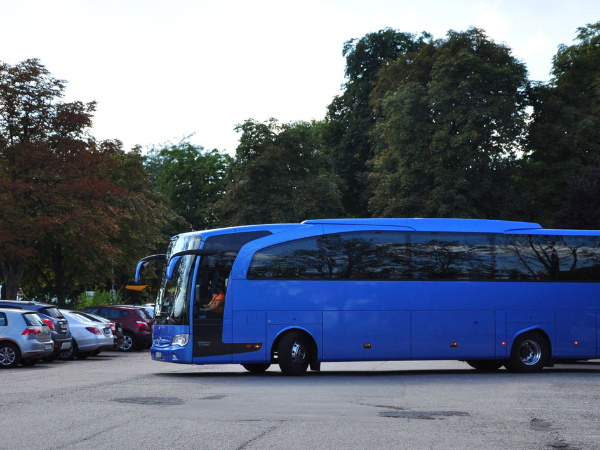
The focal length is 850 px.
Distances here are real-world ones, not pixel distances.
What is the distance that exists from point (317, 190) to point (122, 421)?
4187 cm

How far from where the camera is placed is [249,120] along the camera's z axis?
54.5m

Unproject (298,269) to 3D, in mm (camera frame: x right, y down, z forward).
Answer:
(-40, 939, 17955)

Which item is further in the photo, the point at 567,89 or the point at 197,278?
the point at 567,89

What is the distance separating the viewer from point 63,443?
844 centimetres

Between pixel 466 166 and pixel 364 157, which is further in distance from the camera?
pixel 364 157

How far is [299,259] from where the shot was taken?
18.0 meters

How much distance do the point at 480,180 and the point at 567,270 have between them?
25.4 metres

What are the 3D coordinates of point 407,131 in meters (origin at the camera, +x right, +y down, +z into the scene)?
(5.82, -5.07, 45.72)

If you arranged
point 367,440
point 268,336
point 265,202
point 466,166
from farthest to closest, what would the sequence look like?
1. point 265,202
2. point 466,166
3. point 268,336
4. point 367,440

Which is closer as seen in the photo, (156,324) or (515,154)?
(156,324)

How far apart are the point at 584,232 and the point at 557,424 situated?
10.5m

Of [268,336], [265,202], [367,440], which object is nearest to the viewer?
[367,440]

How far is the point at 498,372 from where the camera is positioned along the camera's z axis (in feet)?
64.1

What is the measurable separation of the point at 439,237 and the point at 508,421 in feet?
28.5

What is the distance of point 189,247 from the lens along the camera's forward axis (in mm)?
18371

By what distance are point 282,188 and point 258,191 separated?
1545 millimetres

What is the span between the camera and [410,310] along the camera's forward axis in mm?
18381

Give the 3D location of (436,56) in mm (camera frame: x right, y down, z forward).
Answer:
(7715, -9509, 47919)

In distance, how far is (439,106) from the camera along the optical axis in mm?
45141

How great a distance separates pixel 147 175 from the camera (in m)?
49.5

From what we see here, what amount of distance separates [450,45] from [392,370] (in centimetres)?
3052

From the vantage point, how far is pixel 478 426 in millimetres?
9814
